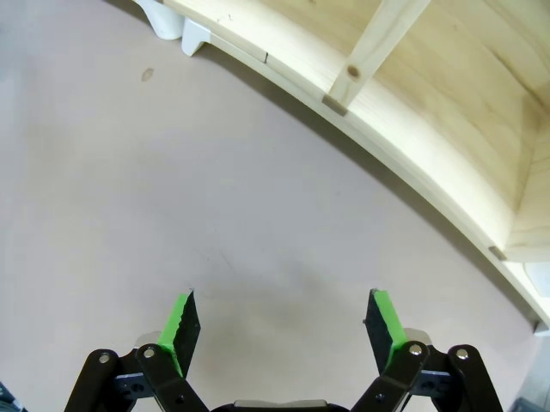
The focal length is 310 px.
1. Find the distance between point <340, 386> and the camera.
about 9.8 inches
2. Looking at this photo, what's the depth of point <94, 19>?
about 10.5 inches
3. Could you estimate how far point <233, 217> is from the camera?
about 10.2 inches
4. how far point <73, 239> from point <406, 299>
about 12.2 inches
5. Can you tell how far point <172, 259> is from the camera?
about 9.7 inches
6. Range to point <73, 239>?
about 9.2 inches
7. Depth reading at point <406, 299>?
about 10.6 inches
